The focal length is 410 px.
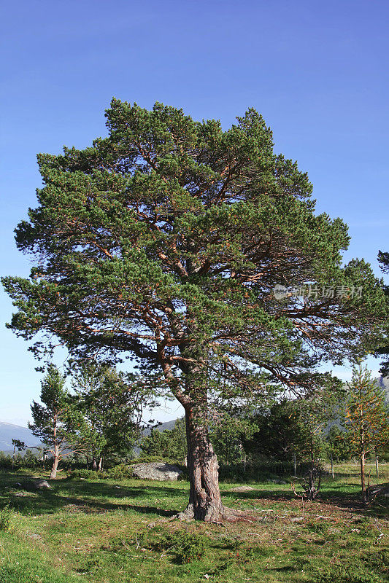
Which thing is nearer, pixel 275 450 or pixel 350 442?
pixel 350 442

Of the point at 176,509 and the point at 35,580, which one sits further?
the point at 176,509

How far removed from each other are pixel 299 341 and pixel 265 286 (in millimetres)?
3022

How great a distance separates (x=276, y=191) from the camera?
49.2 feet

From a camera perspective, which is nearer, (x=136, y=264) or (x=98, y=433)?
(x=136, y=264)

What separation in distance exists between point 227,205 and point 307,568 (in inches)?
374

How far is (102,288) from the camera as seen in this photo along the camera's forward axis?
11172mm

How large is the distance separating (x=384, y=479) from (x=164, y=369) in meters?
21.3

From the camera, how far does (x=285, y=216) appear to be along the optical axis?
502 inches

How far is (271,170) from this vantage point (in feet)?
48.2

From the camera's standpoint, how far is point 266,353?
12.6m

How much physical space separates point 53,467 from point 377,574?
2921 cm

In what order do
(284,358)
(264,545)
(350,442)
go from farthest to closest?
1. (350,442)
2. (284,358)
3. (264,545)

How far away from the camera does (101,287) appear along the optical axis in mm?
11031

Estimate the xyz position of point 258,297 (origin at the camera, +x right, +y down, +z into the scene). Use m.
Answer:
(2.32, 0.22, 14.62)

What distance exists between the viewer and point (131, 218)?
12.7 metres

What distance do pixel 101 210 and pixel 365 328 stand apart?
9.64 m

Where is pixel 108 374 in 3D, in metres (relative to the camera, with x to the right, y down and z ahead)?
(-3.53, 3.40, 16.61)

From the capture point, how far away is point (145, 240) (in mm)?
12875

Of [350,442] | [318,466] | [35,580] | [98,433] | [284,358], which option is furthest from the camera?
[98,433]

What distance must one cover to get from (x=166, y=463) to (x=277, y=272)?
1062 inches

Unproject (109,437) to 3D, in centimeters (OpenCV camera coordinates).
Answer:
(-309, 530, 1468)

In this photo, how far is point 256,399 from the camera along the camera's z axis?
1306 cm
